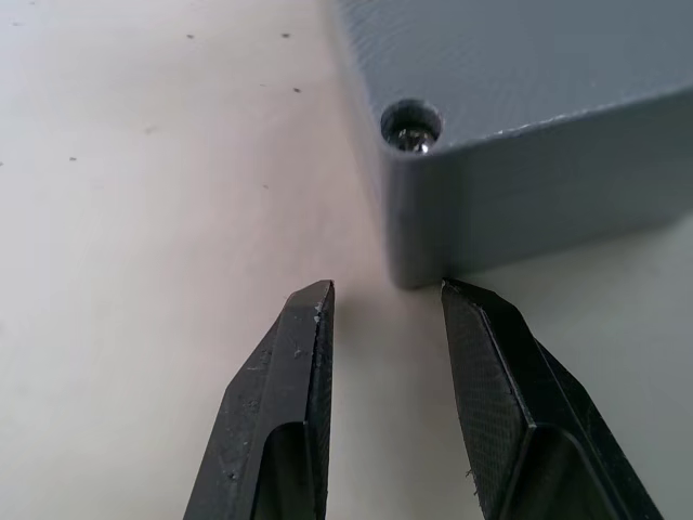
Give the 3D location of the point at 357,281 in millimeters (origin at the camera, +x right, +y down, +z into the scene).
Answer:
(2, 5, 104)

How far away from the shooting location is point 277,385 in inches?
2.51

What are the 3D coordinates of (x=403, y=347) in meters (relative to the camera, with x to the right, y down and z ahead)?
(0.012, 0.019, 0.096)

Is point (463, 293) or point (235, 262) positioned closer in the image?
point (463, 293)

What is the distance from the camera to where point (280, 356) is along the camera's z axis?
68 millimetres

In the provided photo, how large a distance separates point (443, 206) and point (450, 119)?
0.01 meters

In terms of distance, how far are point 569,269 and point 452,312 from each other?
33 mm

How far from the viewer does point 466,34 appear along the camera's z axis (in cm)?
6.3

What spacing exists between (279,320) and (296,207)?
1.65 inches

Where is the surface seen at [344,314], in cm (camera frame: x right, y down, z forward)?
(-0.1, 1.3, 10.1)

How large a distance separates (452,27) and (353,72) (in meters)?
0.02

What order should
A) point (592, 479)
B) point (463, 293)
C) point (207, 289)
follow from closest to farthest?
point (592, 479), point (463, 293), point (207, 289)

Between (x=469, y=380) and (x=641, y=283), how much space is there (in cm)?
5.0

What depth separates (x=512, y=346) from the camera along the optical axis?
68mm

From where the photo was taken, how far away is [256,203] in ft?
0.37

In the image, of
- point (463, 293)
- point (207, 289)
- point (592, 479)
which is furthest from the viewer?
point (207, 289)

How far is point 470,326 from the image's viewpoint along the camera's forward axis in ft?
0.25

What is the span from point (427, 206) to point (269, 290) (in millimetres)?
53

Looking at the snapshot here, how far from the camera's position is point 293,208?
11.2 centimetres

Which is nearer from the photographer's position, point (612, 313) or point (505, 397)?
point (505, 397)

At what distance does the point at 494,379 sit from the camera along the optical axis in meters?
0.07

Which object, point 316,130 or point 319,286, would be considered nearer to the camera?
point 319,286

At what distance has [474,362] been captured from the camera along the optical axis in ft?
0.24
